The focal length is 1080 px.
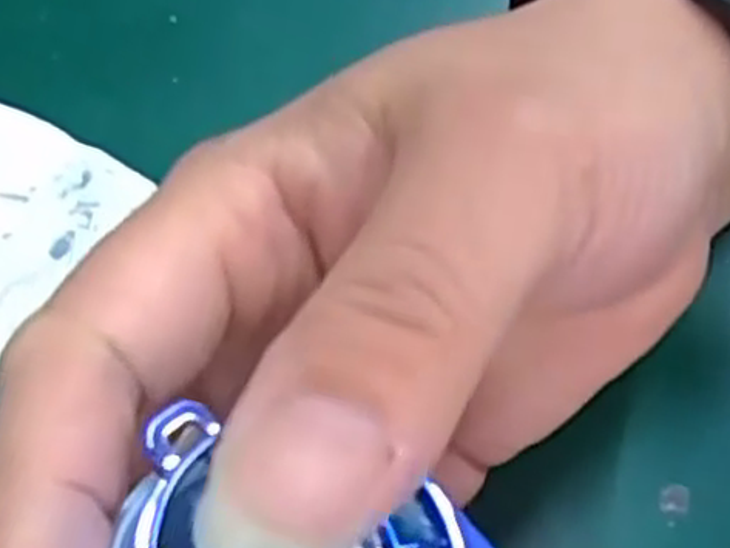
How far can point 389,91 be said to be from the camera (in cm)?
14.4

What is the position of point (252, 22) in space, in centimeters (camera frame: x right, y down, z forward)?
(-3.0, -6.8, 28.7)

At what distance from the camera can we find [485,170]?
125mm

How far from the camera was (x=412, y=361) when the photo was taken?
112mm

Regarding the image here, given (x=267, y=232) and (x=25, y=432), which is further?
(x=267, y=232)

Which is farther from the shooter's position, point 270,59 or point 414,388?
point 270,59

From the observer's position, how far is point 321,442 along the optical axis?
4.20 inches

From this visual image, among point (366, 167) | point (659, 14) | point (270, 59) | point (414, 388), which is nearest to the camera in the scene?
point (414, 388)

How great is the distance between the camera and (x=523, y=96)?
0.133 metres

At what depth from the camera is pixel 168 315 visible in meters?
0.135

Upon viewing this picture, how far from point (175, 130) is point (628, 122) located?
0.507ft

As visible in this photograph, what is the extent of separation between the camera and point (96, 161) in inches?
10.23

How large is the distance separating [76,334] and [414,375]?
42mm

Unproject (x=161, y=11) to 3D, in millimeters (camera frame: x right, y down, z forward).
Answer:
(-56, -73, 293)

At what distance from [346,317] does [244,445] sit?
0.058ft

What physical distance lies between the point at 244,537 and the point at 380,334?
26mm

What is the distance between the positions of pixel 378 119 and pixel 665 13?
0.055 meters

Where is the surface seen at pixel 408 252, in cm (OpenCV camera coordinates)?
(0.5, -0.2, 11.8)

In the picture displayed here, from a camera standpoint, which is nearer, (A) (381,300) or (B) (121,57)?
(A) (381,300)

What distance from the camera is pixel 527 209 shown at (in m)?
0.125

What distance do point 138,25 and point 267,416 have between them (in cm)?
20.7

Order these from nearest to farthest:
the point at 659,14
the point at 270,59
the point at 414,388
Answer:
the point at 414,388 < the point at 659,14 < the point at 270,59

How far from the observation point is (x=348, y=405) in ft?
0.358
